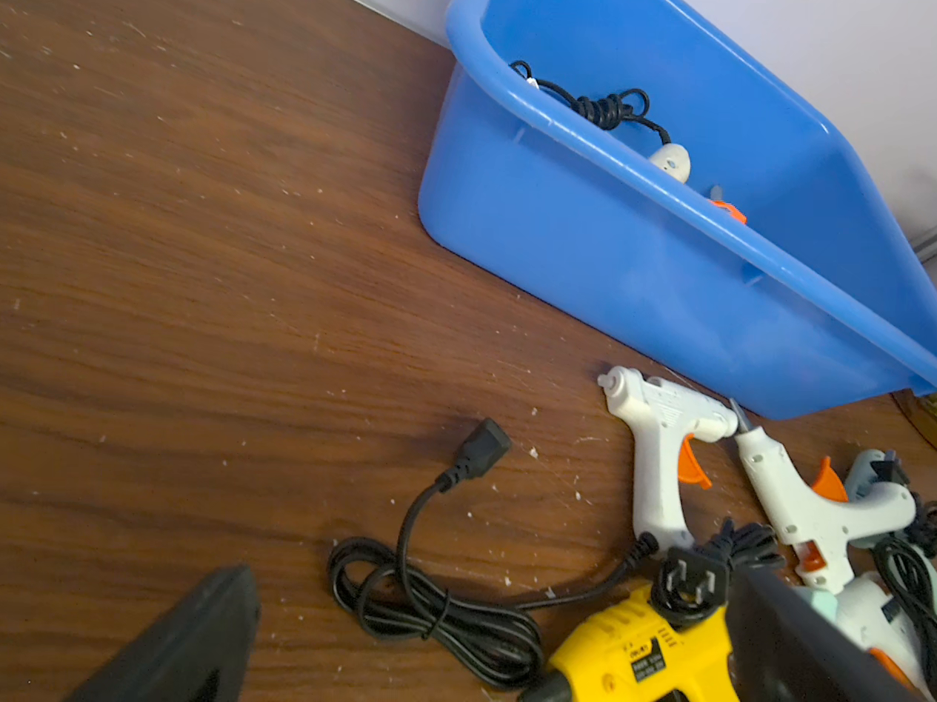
From the viewpoint of this photo, the orange trigger at (691, 475) is 310 mm away.
From the fingertips, the distance to the big white glue gun at (667, 413) comes to 248 mm.
In the photo, the orange trigger at (691, 475) is found to the right of the gripper.
